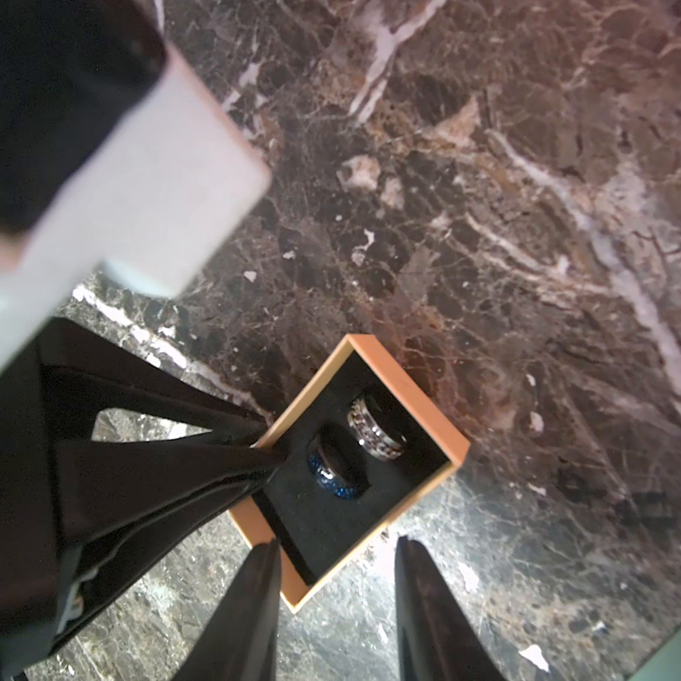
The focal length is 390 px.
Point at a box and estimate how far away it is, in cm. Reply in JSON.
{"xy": [322, 526], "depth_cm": 15.0}
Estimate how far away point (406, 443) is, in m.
0.130
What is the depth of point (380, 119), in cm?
14.0
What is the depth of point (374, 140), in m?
0.141
